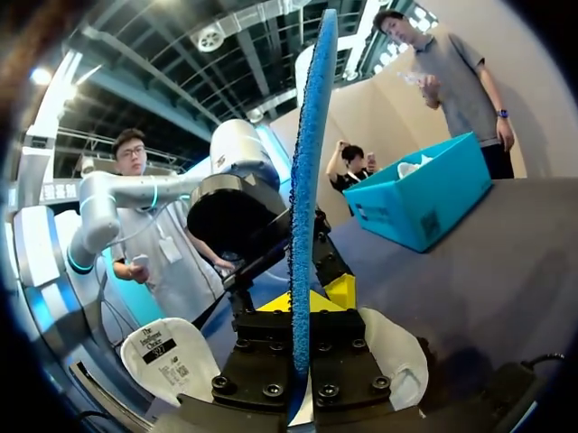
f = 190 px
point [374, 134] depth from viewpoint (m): 1.8
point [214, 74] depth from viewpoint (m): 3.0
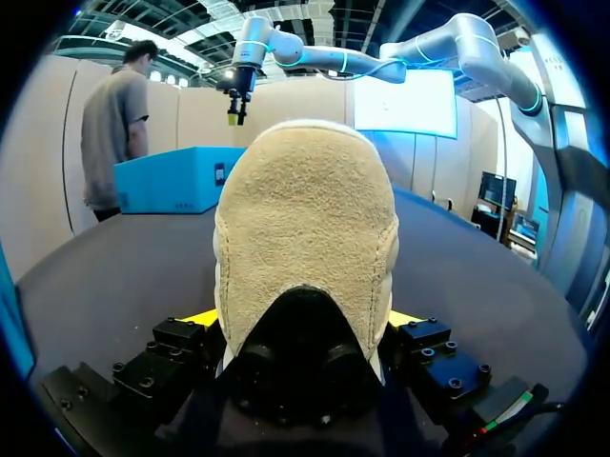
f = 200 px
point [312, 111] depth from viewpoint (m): 2.1
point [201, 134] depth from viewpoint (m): 2.1
